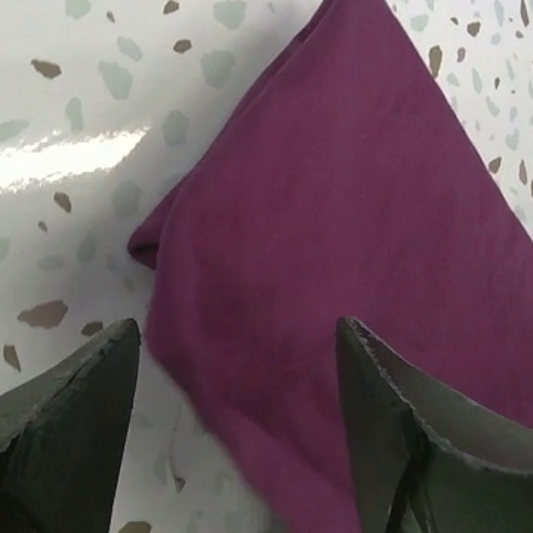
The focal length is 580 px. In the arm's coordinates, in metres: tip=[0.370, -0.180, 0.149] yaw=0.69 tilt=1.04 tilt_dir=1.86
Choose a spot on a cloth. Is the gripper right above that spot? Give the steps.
Cloth: pixel (341, 199)
Going straight down, the gripper lands at: (79, 302)
Gap right in the picture ≈ 0.104 m
Gap up in the picture ≈ 0.049 m
Picture right, in the arm's axes = (cos(yaw), sin(yaw)) = (cos(0.69), sin(0.69)) = (0.771, 0.637)
Picture up, in the arm's axes = (-sin(yaw), cos(yaw)) = (-0.637, 0.771)
Move = gap right * picture right + gap up * picture up = 0.104 * (0.771, 0.637) + 0.049 * (-0.637, 0.771) = (0.049, 0.104) m
Target = tip + move = (0.370, -0.180) + (0.049, 0.104) = (0.419, -0.076) m
Distance to move = sqrt(0.049^2 + 0.104^2) = 0.115 m
Lined up (within 0.02 m)? 0.115 >= 0.02, so no
